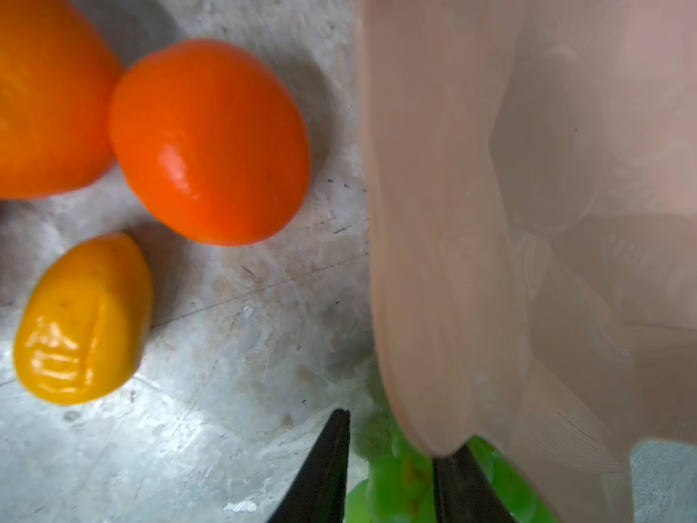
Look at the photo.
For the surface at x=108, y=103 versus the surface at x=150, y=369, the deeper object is the surface at x=150, y=369.
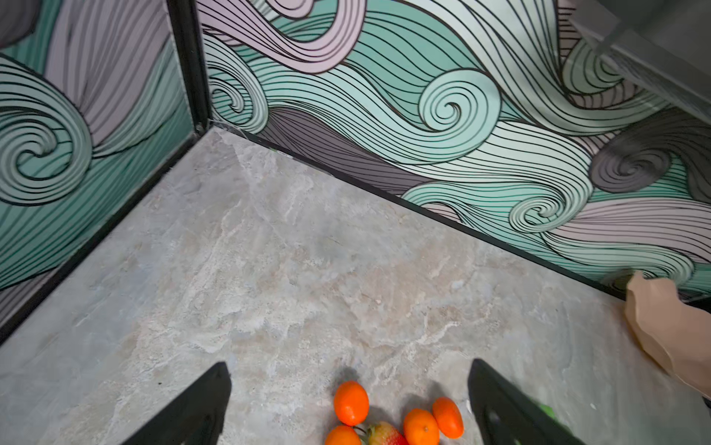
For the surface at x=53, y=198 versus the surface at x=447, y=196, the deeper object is the surface at x=447, y=196.
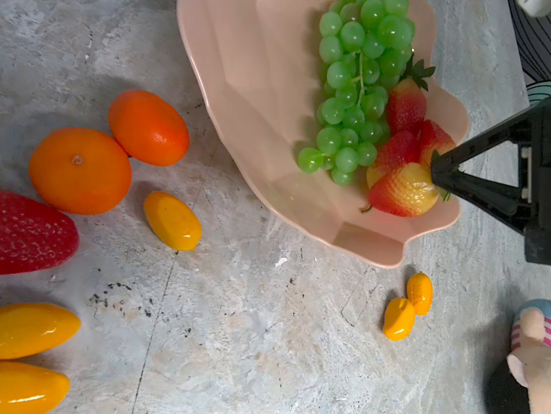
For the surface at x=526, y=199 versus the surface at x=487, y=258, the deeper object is the surface at x=487, y=258.
